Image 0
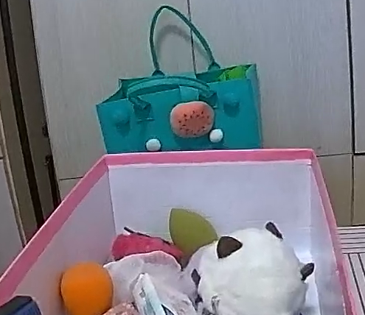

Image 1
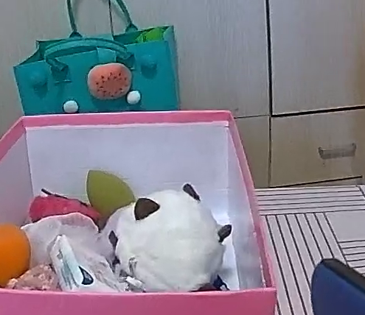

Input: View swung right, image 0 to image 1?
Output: yes
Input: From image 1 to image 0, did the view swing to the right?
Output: no
